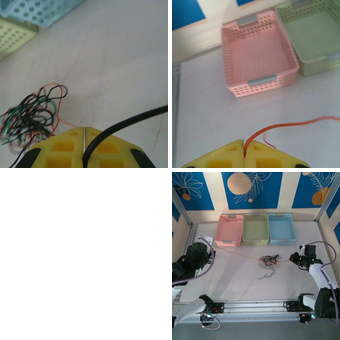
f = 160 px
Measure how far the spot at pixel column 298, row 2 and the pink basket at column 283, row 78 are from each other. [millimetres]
~324 mm

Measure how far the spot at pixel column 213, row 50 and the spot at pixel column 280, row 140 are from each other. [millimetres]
~461 mm

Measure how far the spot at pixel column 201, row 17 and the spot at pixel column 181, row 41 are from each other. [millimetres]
~133 mm

